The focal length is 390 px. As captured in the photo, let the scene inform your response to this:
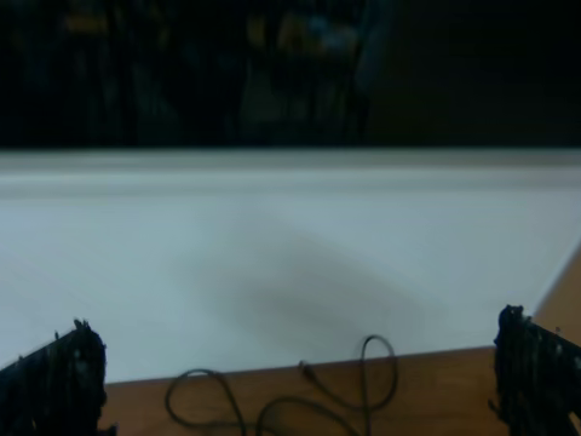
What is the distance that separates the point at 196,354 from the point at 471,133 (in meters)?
0.506

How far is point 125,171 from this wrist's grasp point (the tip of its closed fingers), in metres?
0.369

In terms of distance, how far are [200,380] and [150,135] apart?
0.394 metres

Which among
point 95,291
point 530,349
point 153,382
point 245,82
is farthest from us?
point 153,382

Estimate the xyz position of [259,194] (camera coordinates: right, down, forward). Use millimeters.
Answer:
(-35, -27, 445)

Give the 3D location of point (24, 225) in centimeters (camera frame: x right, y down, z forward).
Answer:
(-28.3, 0.8, 41.5)

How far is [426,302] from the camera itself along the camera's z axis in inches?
24.27

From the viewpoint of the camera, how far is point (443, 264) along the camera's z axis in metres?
0.568

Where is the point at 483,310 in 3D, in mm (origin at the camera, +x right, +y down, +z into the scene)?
(325, 156, 658)

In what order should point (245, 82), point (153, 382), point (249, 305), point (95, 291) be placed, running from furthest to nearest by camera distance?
1. point (153, 382)
2. point (249, 305)
3. point (95, 291)
4. point (245, 82)

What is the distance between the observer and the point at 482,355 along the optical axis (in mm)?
699

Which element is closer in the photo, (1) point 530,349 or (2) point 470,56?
(1) point 530,349

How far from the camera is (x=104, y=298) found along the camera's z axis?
492 millimetres

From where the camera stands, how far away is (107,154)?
1.374 feet

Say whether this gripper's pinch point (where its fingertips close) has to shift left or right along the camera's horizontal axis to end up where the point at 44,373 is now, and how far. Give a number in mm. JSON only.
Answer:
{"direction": "left", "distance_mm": 47}

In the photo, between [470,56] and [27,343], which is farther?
[27,343]

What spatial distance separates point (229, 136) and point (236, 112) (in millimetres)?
32

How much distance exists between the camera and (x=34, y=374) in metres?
0.074

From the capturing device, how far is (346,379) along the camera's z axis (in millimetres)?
645

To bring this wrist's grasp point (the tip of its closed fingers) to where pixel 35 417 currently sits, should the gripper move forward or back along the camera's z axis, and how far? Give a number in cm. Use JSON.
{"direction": "back", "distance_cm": 2.3}

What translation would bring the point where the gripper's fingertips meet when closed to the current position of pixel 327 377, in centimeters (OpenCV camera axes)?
(6.1, 22.8, 55.2)

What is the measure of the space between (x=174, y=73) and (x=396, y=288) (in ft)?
1.367

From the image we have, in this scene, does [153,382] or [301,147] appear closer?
[301,147]

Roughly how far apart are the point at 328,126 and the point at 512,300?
0.445 m

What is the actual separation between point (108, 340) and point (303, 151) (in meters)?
0.373

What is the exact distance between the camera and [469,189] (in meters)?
0.489

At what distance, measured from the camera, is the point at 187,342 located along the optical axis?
22.53 inches
